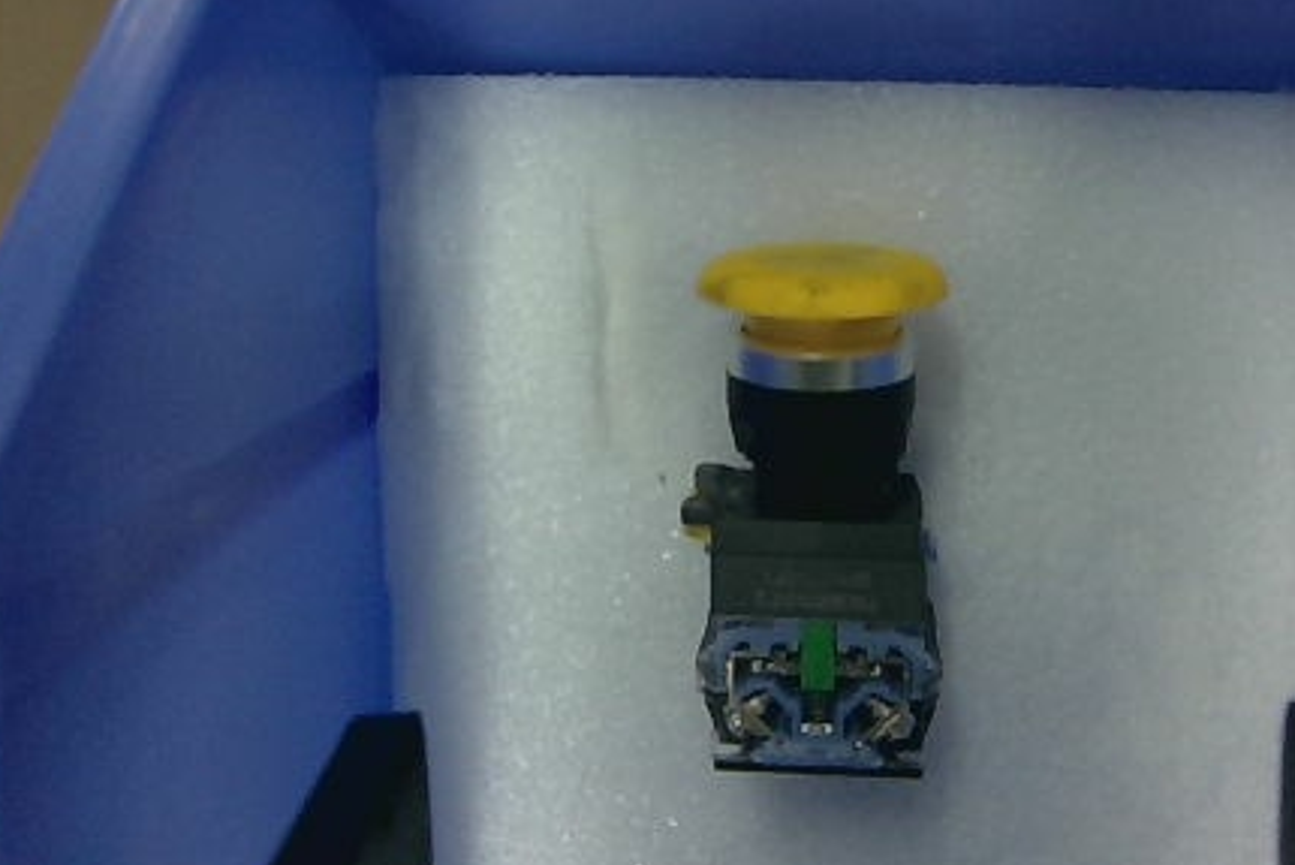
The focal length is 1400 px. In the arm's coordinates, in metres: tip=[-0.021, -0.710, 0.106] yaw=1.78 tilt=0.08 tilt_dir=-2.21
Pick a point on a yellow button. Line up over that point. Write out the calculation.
Yellow button: pixel (817, 507)
Going straight down, the gripper lands at: (836, 600)
Error right in the image ≈ -0.003 m
Error up in the image ≈ 0.014 m
Image right, in the arm's axes = (cos(yaw), sin(yaw)) = (cos(1.78), sin(1.78)) = (-0.208, 0.978)
Image up, in the arm's axes = (-sin(yaw), cos(yaw)) = (-0.978, -0.208)
Move = error right × image right + error up × image up = -0.003 × (-0.208, 0.978) + 0.014 × (-0.978, -0.208) = (-0.013, -0.006) m
Target = tip + move = (-0.021, -0.710) + (-0.013, -0.006) = (-0.034, -0.716) m
Length of the move = √((-0.013)² + (-0.006)²) = 0.014 m
Already lined up (within 0.02 m)? 0.014 < 0.02, so yes
